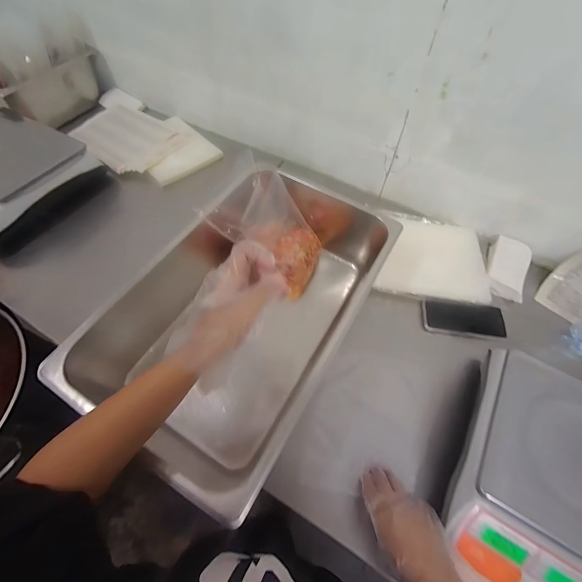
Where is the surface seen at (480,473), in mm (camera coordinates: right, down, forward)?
(255, 246, 406)

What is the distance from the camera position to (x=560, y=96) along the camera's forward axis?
1.673 ft

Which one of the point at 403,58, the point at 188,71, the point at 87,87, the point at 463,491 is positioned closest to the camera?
the point at 463,491

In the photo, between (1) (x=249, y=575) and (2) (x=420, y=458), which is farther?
(2) (x=420, y=458)

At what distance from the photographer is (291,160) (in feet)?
2.819

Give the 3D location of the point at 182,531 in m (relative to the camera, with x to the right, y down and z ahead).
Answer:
(-0.406, 0.898, 1.126)

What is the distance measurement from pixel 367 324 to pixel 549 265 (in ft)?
1.541

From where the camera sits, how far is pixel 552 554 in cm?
37.9

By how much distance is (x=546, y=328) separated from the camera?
66.3cm

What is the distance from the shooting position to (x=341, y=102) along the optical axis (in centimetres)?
68.5

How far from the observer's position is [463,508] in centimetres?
40.9

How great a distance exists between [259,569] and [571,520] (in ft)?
1.320

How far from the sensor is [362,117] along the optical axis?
68.2cm

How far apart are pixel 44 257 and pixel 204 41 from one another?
0.664 metres

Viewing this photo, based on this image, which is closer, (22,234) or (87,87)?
(22,234)

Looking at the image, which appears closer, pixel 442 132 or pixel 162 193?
pixel 442 132

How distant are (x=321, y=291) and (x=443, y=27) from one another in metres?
0.499

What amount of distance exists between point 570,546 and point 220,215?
2.229 ft

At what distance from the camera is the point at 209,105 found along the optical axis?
33.76 inches

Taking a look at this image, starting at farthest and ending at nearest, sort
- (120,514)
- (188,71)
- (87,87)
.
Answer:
(120,514), (87,87), (188,71)

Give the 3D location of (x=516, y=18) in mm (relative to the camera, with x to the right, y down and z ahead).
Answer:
(344, -414, 459)

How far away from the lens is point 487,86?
532 millimetres

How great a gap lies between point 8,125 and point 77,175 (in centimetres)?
28.2
